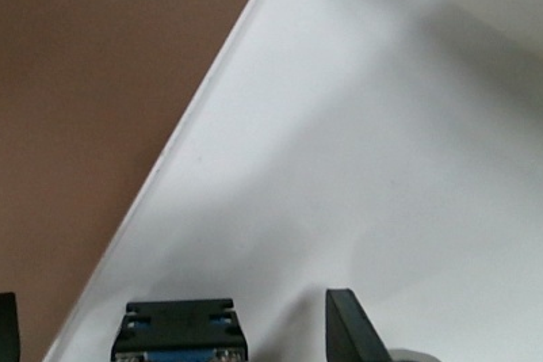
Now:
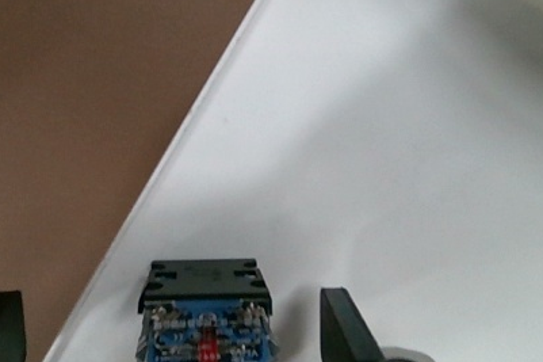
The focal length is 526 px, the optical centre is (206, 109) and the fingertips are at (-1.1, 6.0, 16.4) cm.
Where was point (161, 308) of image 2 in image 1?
[134, 358]
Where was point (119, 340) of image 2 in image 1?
out of view
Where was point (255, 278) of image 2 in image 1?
[230, 323]
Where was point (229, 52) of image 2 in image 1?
[207, 82]
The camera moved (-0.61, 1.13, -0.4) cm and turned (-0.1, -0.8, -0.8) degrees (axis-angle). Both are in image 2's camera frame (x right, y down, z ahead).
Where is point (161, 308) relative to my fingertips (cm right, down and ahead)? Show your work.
Same point in image 1: (134, 358)
Lens distortion: small
Without the rotation = (134, 358) rotated by (0.1, 0.8, 0.8) degrees = (138, 355)
Shift in y = 355 - 308 = 47 px
Pixels from centre = 355 - 109 = 246 px
Depth = (focal length × move down - pixels from centre × move ahead) / shift = (526 × 1.13 - 246 × (-0.4)) / 47 = (594.38 - (-98.4)) / 47 = 692.78 / 47 = 14.7 cm
Right of the camera = (x - centre x) × depth / focal length = (161 - 206) × 14.7 / 526 = -1.3 cm
Down from the camera = (y - centre y) × depth / focal length = (308 - 109) × 14.7 / 526 = 5.6 cm
Offset = (right, down, depth) - fingertips = (-1.3, 5.6, 14.7) - (-1.1, 6.0, 16.4) = (-0.2, -0.4, -1.7) cm
Would the fingertips close on that exact spot? yes
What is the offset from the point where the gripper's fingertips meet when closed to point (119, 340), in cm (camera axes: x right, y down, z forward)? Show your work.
Same point in image 1: out of view, so can't triangulate
Depth by eye ≈ 16.7 cm
Right of the camera = (x - centre x) × depth / focal length = (119 - 206) × 16.7 / 526 = -2.8 cm
Down from the camera = (y - centre y) × depth / focal length = (340 - 109) × 16.7 / 526 = 7.3 cm
Offset = (right, down, depth) - fingertips = (-2.8, 7.3, 16.7) - (-1.1, 6.0, 16.4) = (-1.7, 1.3, 0.3) cm
Would the fingertips close on that exact spot? maybe
